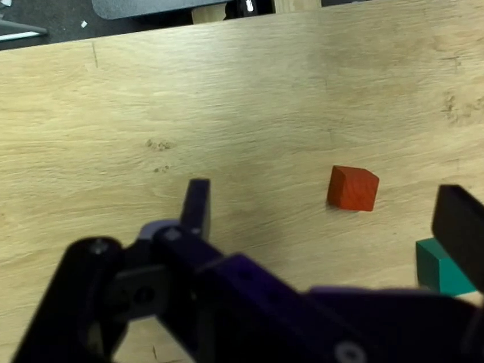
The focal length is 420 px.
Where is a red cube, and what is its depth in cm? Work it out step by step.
Location: (354, 188)
Opposite edges: (328, 185), (376, 192)
Size in the image = √((376 - 328)² + (192 - 185)²) = 49 px
Real size ≈ 5.2 cm
Depth = focal length · real size / size in the image = 420 · 5.2 / 49 = 44.6 cm
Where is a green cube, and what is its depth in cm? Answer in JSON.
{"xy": [440, 268], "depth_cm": 47.8}
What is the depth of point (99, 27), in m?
1.200
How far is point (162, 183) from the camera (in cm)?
45.8
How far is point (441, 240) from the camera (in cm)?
15.5
